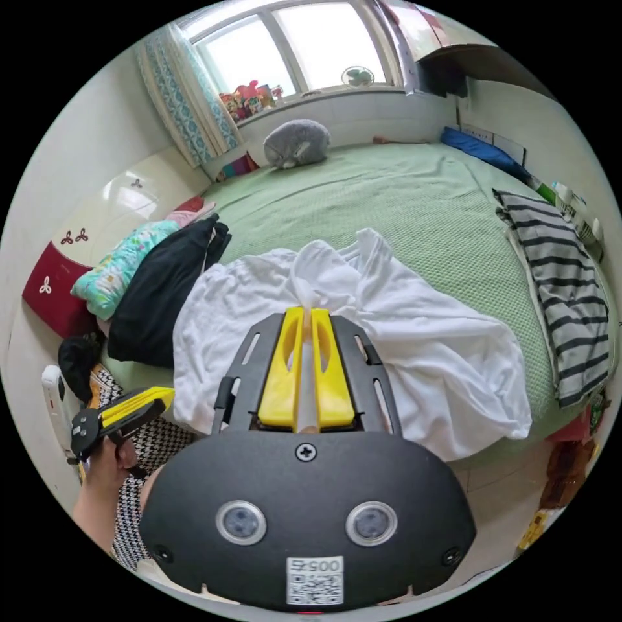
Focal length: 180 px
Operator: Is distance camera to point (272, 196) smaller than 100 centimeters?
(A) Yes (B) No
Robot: A
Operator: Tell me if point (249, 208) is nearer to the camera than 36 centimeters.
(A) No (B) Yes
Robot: A
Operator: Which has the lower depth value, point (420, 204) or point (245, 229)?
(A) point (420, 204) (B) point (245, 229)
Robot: A
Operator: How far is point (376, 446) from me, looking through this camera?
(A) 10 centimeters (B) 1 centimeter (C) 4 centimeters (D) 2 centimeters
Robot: C
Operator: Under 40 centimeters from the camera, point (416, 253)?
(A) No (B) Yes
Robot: B
